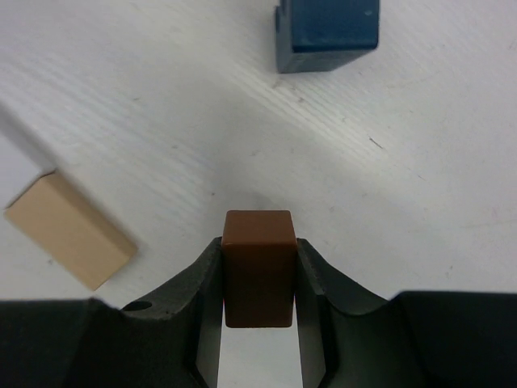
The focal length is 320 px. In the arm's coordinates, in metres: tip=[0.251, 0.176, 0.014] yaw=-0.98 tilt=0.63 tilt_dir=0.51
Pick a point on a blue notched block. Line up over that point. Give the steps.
Blue notched block: at (327, 28)
Spot straight below the gripper: (262, 237)
Gap right in the picture ≈ 0.019 m
Gap up in the picture ≈ 0.081 m
Picture right, in the arm's axes = (cos(yaw), sin(yaw)) = (cos(-0.98), sin(-0.98)) = (0.557, -0.830)
Picture up, in the arm's axes = (-sin(yaw), cos(yaw)) = (0.830, 0.557)
Move = gap right × picture right + gap up × picture up = 0.019 × (0.557, -0.830) + 0.081 × (0.830, 0.557) = (0.078, 0.029) m
New position = tip + move = (0.251, 0.176) + (0.078, 0.029) = (0.329, 0.205) m
Length of the move = √(0.078² + 0.029²) = 0.083 m
Lined up before the move (within 0.02 m)? 0.083 ≥ 0.02, so no
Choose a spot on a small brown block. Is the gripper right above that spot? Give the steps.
Small brown block: at (258, 242)
Spot straight below the gripper: (262, 237)
Gap right in the picture ≈ -0.002 m
Gap up in the picture ≈ 0.007 m
Picture right, in the arm's axes = (cos(yaw), sin(yaw)) = (cos(-0.98), sin(-0.98)) = (0.557, -0.830)
Picture up, in the arm's axes = (-sin(yaw), cos(yaw)) = (0.830, 0.557)
Move = gap right × picture right + gap up × picture up = -0.002 × (0.557, -0.830) + 0.007 × (0.830, 0.557) = (0.005, 0.006) m
New position = tip + move = (0.251, 0.176) + (0.005, 0.006) = (0.256, 0.182) m
Length of the move = √(0.005² + 0.006²) = 0.008 m
Lined up (within 0.02 m)? 0.008 < 0.02, so yes
